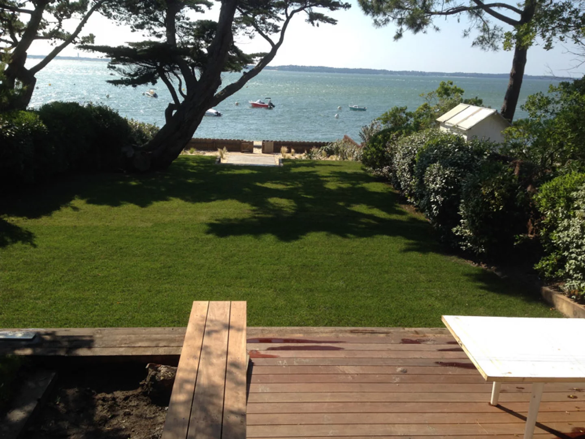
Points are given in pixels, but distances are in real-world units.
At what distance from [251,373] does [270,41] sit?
14896 millimetres

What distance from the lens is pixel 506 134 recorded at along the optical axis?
366 inches

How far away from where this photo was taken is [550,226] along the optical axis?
21.0ft

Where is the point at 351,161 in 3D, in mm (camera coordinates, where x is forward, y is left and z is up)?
(18344, -2206, 2176)

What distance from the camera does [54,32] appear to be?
57.3 ft

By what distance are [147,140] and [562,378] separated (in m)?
15.8

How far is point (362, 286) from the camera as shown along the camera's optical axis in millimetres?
6492

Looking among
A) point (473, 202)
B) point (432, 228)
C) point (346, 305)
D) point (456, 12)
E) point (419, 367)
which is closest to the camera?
point (419, 367)

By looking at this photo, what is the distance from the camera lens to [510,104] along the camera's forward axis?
608 inches

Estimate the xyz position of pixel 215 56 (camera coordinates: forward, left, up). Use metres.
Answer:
(14.01, 2.20, 4.68)

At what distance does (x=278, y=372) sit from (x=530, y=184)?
529 cm

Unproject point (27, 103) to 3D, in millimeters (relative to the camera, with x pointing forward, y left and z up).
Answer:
(15562, 8439, 3711)

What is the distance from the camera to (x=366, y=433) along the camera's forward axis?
9.80 ft

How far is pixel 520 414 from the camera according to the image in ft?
11.0

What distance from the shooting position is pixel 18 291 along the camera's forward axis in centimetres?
581

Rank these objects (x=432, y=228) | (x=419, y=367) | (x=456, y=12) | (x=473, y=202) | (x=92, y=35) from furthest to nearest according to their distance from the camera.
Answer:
(x=92, y=35) → (x=456, y=12) → (x=432, y=228) → (x=473, y=202) → (x=419, y=367)

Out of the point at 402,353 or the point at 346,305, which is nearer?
the point at 402,353

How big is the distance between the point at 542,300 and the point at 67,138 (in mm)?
10467

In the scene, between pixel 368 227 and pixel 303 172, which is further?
pixel 303 172

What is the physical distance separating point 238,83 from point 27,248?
31.6 feet

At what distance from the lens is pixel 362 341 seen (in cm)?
450

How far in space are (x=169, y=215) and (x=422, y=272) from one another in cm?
502

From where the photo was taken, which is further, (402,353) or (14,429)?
(402,353)
